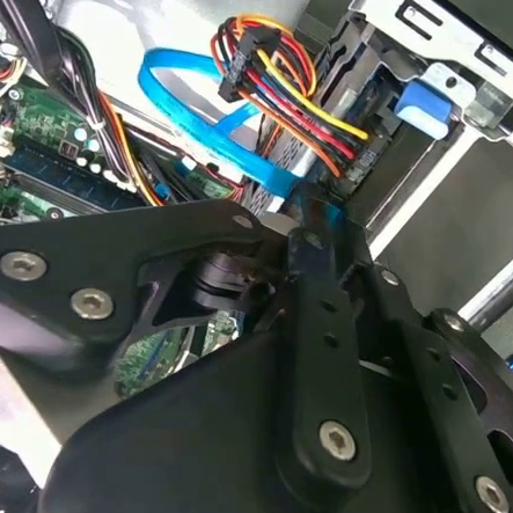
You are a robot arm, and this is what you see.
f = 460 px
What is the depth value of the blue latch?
The distance between the lens and the blue latch is 5 inches.
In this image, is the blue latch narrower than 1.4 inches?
Yes.
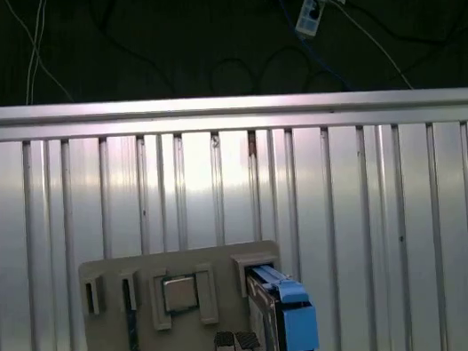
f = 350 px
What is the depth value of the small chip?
The distance between the lens and the small chip is 14 inches.
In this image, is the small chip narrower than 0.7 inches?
No.
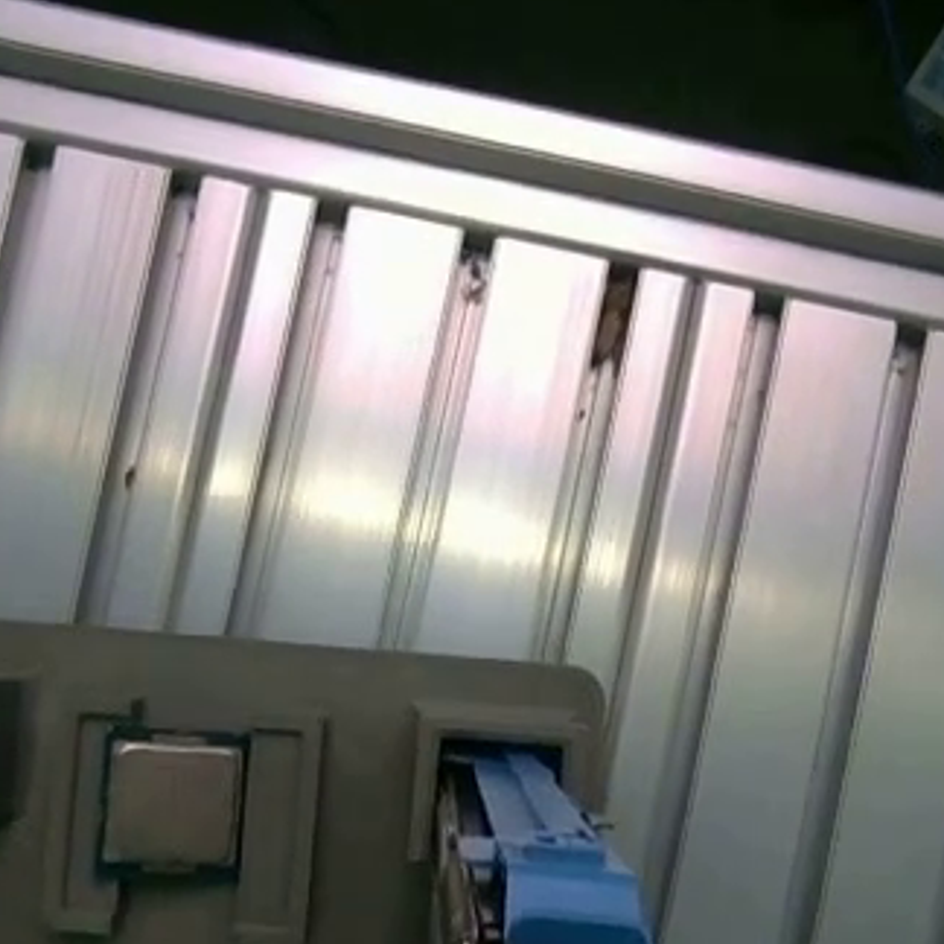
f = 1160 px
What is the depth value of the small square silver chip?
The distance between the lens and the small square silver chip is 11 inches.
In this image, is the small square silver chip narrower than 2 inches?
Yes.
